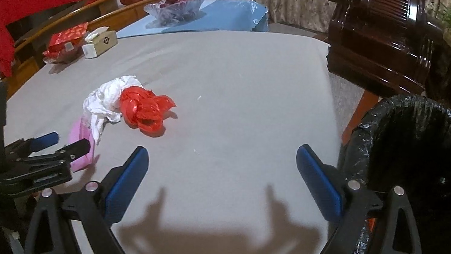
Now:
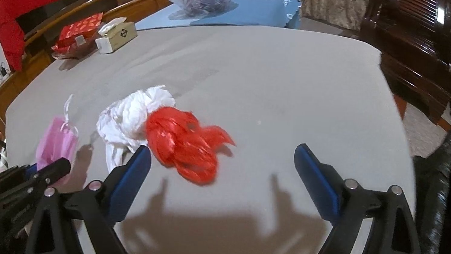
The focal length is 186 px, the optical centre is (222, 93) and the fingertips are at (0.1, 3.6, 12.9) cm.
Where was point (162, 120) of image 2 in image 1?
[130, 93]
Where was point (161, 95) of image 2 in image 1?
[132, 81]
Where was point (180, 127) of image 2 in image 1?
[141, 97]
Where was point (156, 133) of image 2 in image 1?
[126, 102]
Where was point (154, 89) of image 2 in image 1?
[127, 77]
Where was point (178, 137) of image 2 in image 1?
[139, 102]
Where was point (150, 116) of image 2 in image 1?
[122, 92]
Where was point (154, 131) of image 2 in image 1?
[124, 101]
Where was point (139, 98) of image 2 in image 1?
[116, 82]
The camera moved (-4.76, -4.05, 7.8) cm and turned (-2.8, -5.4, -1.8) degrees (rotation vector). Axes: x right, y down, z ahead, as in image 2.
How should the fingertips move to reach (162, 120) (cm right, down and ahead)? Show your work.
Same point in image 1: (130, 93)
Lens distortion: small
Without the rotation = (130, 93) rotated by (2.8, 5.4, 1.8) degrees = (151, 82)
Shift in y = 82 - 120 = -38 px
Pixels from centre = 82 - 93 = -11 px
Depth = (focal length * move down - pixels from centre * move ahead) / shift = (186 * (-4.05) - (-11) * 7.8) / (-38) = (-753.3 - (-85.8)) / (-38) = -667.5 / (-38) = 17.6 cm
Right of the camera ~ -6.0 cm
Down from the camera ~ 2.7 cm
From the fingertips = (right, down, depth) - fingertips = (-6.0, 2.7, 17.6) - (0.1, 3.6, 12.9) = (-6.1, -0.9, 4.7) cm
Would closing now pinch that exact spot? no
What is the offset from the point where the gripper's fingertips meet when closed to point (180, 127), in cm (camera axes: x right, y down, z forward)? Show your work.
Same point in image 1: (141, 97)
Lens distortion: small
Without the rotation = (141, 97) rotated by (2.8, 5.4, 1.8) degrees = (161, 86)
Shift in y = 86 - 127 = -41 px
Pixels from centre = 86 - 93 = -7 px
Depth = (focal length * move down - pixels from centre * move ahead) / shift = (186 * (-4.05) - (-7) * 7.8) / (-41) = (-753.3 - (-54.6)) / (-41) = -698.7 / (-41) = 17.0 cm
Right of the camera ~ -4.0 cm
Down from the camera ~ 3.2 cm
From the fingertips = (right, down, depth) - fingertips = (-4.0, 3.2, 17.0) - (0.1, 3.6, 12.9) = (-4.1, -0.4, 4.1) cm
Would closing now pinch that exact spot? no
